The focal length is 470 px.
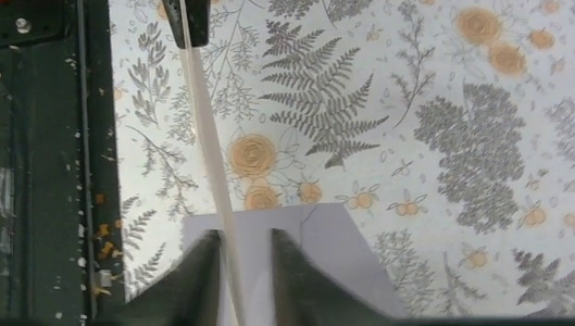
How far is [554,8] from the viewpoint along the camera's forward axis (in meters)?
0.45

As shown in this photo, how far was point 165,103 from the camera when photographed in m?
0.41

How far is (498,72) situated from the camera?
42.5 cm

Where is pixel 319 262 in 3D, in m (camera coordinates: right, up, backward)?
(0.023, -0.076, -0.360)

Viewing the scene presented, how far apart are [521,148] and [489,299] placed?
0.418ft

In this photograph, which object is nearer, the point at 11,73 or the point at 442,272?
the point at 442,272

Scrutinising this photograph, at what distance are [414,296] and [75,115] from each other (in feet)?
1.05

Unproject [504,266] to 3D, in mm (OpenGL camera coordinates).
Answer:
(161, -78, -362)

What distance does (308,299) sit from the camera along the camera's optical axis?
88 mm

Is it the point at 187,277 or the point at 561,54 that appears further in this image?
the point at 561,54

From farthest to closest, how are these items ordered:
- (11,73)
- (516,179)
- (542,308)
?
(11,73)
(516,179)
(542,308)

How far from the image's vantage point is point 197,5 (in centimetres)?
16.5

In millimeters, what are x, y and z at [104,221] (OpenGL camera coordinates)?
(-155, -49, -385)

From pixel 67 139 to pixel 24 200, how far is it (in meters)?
0.06

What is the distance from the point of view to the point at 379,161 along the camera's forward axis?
1.289ft

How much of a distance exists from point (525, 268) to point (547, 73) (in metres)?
0.17

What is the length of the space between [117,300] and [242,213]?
120 mm

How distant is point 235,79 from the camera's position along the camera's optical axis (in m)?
0.42

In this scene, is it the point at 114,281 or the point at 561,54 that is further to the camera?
the point at 561,54

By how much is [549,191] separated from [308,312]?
0.36m

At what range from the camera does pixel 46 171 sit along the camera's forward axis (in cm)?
38.6

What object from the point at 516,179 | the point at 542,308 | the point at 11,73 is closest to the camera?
the point at 542,308

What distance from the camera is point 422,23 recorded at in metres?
0.44
